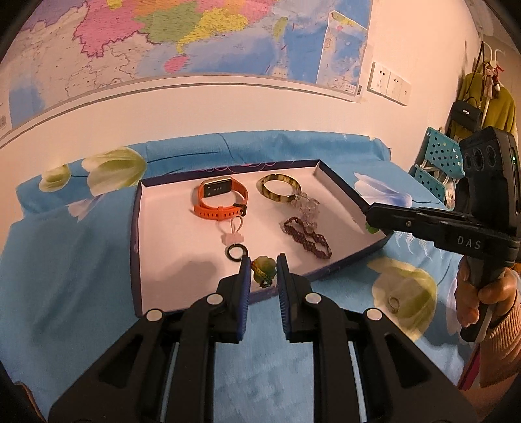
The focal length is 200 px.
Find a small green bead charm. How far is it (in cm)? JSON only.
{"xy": [264, 267], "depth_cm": 11.7}
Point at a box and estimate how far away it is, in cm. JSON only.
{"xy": [135, 228], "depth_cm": 18.1}
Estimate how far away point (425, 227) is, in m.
0.11
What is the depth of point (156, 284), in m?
0.16
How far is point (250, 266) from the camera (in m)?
0.12
